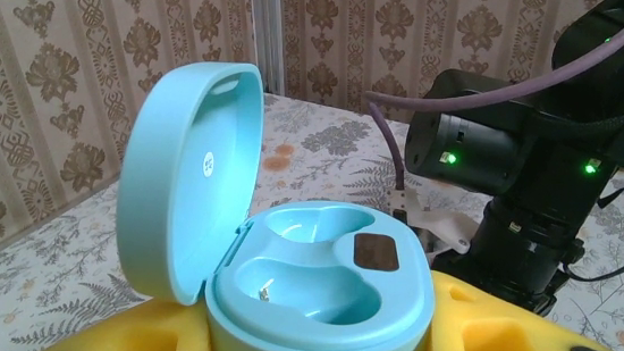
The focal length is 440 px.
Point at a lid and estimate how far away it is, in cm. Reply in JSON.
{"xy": [188, 173], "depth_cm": 8.3}
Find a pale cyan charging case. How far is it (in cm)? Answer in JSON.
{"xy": [320, 326], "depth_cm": 6.6}
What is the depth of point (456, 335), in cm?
6.9
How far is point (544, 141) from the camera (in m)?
0.273
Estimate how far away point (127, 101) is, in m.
0.651
